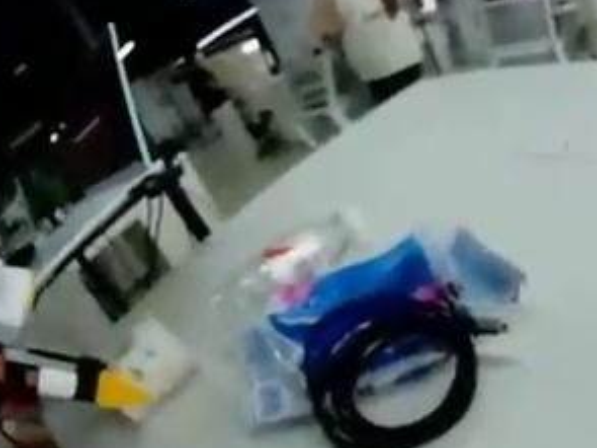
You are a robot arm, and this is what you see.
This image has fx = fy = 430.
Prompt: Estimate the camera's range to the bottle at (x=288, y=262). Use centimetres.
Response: 37.0 centimetres.

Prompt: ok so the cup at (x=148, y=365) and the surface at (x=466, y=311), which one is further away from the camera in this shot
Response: Probably the cup at (x=148, y=365).

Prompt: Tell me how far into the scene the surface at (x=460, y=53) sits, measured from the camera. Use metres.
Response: Roughly 3.383 metres from the viewpoint.

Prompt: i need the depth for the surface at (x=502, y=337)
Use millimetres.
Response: It's roughly 248 millimetres from the lens.

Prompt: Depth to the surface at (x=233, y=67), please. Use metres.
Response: Roughly 4.501 metres from the viewpoint.

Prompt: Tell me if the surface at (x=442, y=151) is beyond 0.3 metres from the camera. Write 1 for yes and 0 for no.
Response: 1

